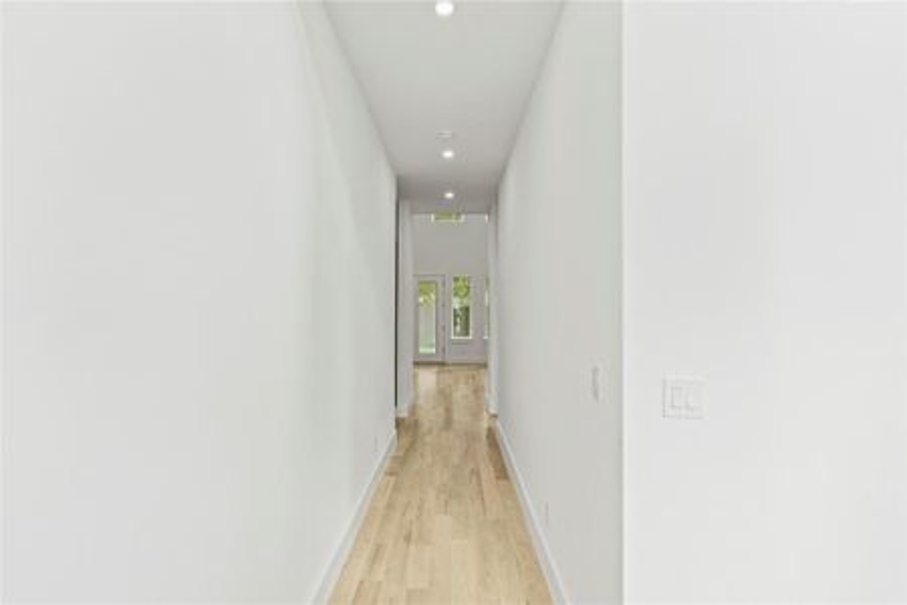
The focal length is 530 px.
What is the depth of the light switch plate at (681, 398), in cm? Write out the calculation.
Edge pixels: (662, 398), (705, 398)
True size ≈ 12.2 cm
Size in the image = 705 - 662 = 43 px
Depth = focal length · true size / size in the image = 530 · 12.2 / 43 = 150.4 cm
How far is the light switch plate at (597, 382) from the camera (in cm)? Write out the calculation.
Edge pixels: (595, 365), (597, 400)
True size ≈ 11.8 cm
Size in the image = √((597 - 595)² + (400 - 365)²) = 35 px
Depth = focal length · true size / size in the image = 530 · 11.8 / 35 = 178.7 cm
